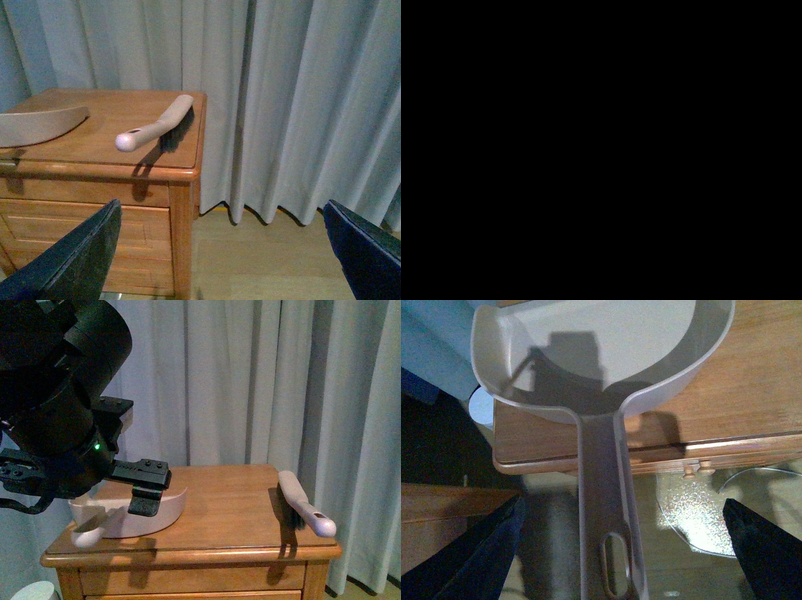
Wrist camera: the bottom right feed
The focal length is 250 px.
Prompt: What's the left-right and up-down distance between where the gripper is pointing and the dustpan at pixel [601, 344] in centimetres?
Response: left 0.8 / up 4.0

Prompt: How much does the wrist need to advance for the fingertips to be even with the dustpan at pixel [601, 344] in centimetres? Leave out the unit.
Response: 18.9

